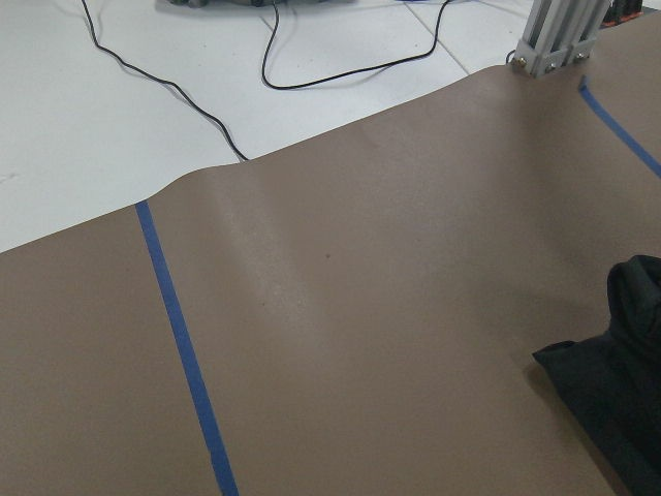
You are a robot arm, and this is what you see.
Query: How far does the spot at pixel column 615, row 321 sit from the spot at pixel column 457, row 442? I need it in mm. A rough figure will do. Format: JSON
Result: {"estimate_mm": 134}
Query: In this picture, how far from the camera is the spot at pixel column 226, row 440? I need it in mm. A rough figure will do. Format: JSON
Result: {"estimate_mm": 305}
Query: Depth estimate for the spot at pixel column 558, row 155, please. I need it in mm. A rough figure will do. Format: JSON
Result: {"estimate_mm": 404}
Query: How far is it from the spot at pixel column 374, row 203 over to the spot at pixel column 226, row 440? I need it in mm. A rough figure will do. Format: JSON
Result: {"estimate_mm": 207}
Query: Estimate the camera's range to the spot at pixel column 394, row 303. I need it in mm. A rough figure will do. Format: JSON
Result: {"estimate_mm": 345}
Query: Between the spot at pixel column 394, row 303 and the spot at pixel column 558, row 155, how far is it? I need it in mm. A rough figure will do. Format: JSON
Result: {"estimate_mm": 196}
